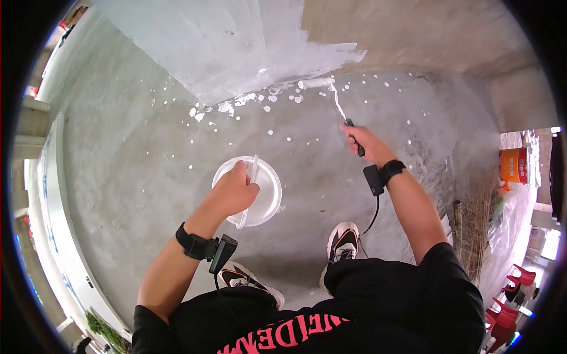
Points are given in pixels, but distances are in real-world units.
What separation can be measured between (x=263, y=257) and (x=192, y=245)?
410 millimetres

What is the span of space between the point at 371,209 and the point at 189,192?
648 millimetres

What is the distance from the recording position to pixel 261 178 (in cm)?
54.6

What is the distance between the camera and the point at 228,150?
22.36 inches

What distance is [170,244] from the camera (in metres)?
0.227

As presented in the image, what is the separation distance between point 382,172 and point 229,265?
1.811 feet

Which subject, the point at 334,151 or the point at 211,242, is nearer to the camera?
the point at 211,242

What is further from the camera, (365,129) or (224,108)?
(224,108)

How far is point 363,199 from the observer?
1.949 ft

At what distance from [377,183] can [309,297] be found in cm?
54.3

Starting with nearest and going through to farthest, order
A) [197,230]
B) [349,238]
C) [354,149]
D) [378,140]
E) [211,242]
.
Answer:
1. [197,230]
2. [211,242]
3. [378,140]
4. [354,149]
5. [349,238]

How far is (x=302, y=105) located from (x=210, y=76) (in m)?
0.319

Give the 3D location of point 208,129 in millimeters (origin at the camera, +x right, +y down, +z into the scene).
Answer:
(-273, -170, 564)

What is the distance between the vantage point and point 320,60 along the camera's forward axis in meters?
0.457

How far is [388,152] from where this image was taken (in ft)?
1.272

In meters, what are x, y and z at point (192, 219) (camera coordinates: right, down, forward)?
(-0.141, 0.060, 0.237)

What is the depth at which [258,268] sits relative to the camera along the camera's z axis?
1.946 feet

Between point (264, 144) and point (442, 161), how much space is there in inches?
31.22

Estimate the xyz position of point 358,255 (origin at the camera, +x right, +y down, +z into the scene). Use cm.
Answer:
(26.6, 28.7, 60.1)

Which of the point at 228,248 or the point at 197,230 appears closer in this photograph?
the point at 197,230

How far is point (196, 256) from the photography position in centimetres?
22.8

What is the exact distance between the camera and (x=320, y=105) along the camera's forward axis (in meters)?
0.576

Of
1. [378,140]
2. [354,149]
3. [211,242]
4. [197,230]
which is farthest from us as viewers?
[354,149]
